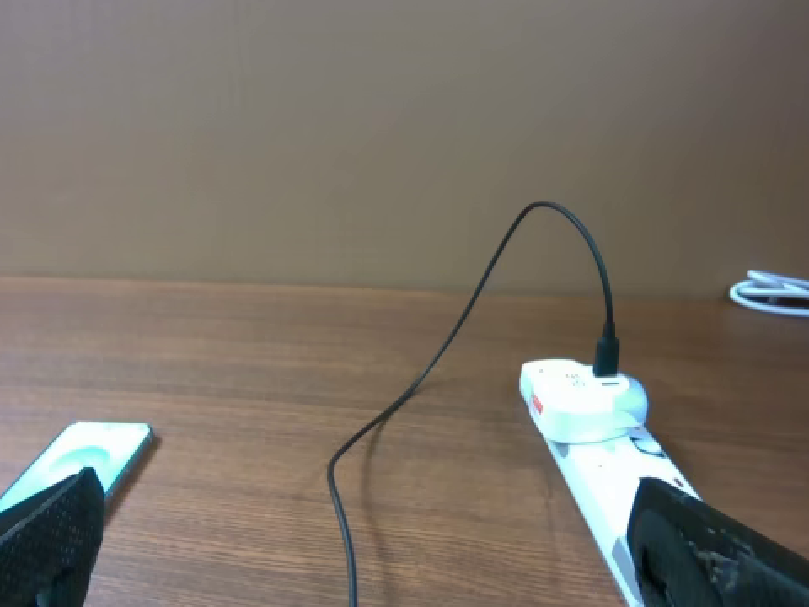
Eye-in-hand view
the phone lateral position vs fingertips ... 18.7 cm left
fingertips to the phone along approach axis ... 23.4 cm
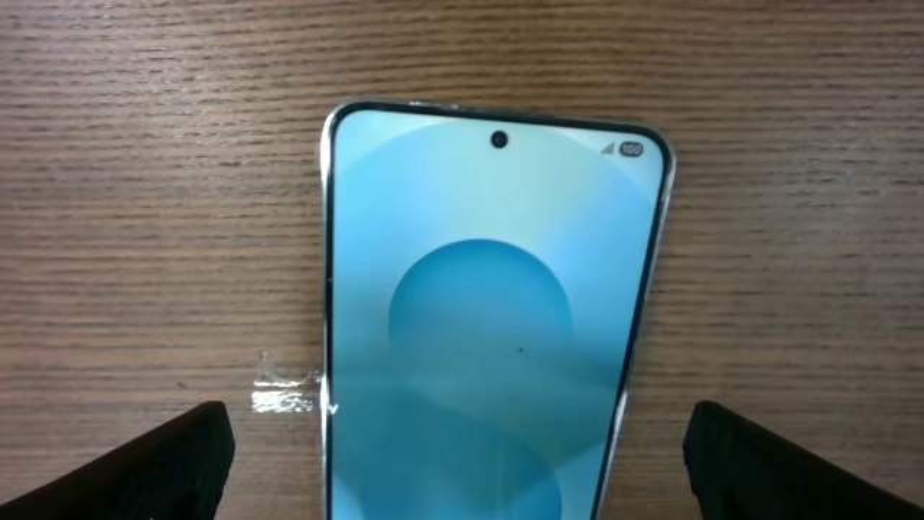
the phone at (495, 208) lateral position vs fingertips ... 0.8 cm right
fingertips to the phone along approach axis ... 2.6 cm
